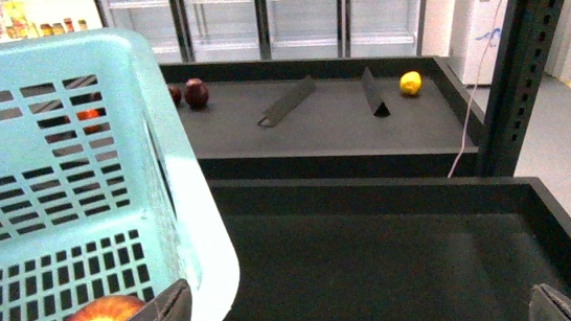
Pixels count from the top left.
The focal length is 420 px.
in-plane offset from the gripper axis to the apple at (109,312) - left 16.4 cm, then down 14.6 cm
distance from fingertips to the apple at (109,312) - 26.2 cm
